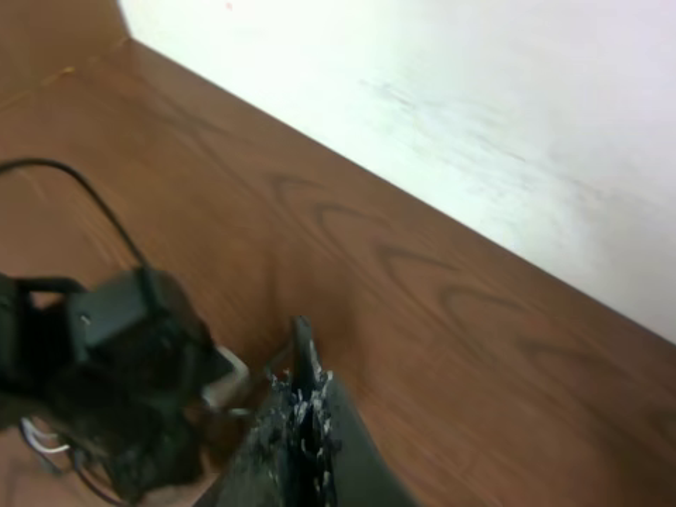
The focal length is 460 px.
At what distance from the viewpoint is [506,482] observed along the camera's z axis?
45.3cm

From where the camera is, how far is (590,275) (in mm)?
551

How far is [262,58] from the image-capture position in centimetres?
67.3

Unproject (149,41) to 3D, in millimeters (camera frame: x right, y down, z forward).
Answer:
(-368, -415, 858)

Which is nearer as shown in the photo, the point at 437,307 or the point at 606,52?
the point at 606,52

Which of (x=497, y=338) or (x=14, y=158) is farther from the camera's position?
(x=14, y=158)

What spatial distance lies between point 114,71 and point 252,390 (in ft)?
2.261

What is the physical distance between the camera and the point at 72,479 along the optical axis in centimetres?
44.4

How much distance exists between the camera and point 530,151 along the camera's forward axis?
0.498 m

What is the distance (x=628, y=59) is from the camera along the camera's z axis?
39.1 cm

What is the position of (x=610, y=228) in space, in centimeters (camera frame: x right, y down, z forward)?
(28.0, -2.6, 49.7)

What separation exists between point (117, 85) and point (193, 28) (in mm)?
194

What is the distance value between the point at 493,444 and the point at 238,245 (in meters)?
0.378

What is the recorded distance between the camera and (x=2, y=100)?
2.549ft

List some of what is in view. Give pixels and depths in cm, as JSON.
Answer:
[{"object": "pale wall", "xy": [485, 114], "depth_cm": 50.3}]

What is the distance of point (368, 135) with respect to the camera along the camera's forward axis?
637mm

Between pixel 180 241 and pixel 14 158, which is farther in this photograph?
pixel 14 158

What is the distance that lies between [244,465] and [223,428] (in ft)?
1.485
